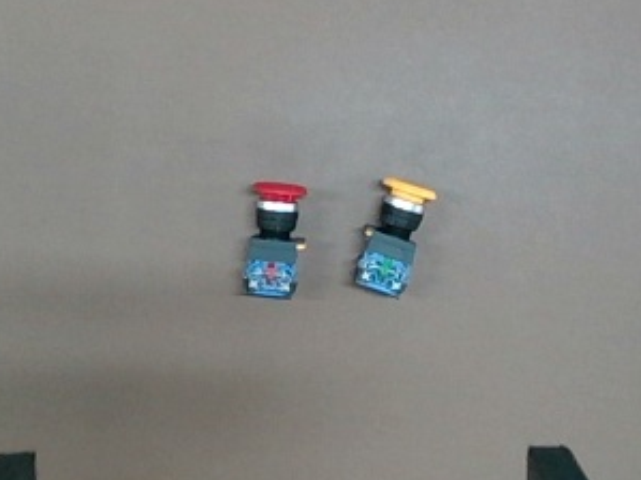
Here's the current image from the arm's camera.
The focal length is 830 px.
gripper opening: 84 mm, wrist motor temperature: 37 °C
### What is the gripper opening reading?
84 mm

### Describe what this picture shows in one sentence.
Two push-button switches, one with a red cap and one with a yellow-orange cap, lie on a plain grey-brown surface, with two dark gripper tips at the bottom edge.

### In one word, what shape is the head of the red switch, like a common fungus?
Mushroom

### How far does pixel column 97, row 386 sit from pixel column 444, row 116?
312 mm

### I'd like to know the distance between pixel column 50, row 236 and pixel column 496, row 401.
337 mm

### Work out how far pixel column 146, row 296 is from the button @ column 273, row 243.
103 mm

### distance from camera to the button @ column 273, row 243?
567 mm

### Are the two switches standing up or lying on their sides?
They are lying on their sides.

